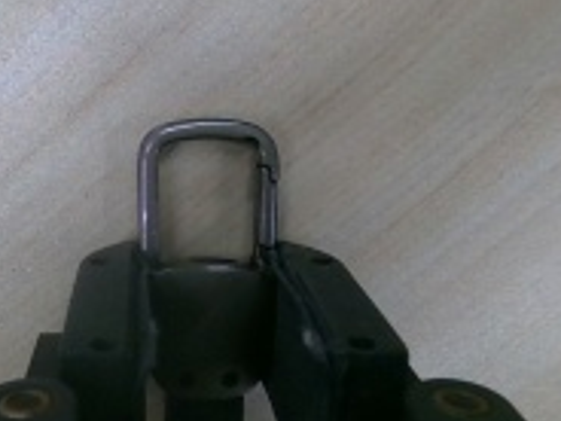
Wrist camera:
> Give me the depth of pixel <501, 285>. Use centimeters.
Judging by eye, pixel <501, 285> is 11.9 cm from the camera.
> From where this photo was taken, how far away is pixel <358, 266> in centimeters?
The depth at pixel <358, 266> is 11.4 cm.
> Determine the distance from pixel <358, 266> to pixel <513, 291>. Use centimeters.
Measured in 3D, the distance from pixel <358, 266> to pixel <513, 291> is 2.7 cm.
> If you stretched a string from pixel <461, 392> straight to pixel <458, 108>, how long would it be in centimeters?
From pixel <461, 392> to pixel <458, 108> it is 5.3 cm.
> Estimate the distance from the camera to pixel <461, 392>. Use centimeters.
From the viewpoint of this photo, pixel <461, 392> is 7.6 cm away.
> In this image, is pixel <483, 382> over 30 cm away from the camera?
No
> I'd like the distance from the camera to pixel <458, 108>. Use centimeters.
The camera sees pixel <458, 108> at a depth of 11.4 cm.
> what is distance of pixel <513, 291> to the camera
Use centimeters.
From where the picture was taken, pixel <513, 291> is about 12.0 cm away.
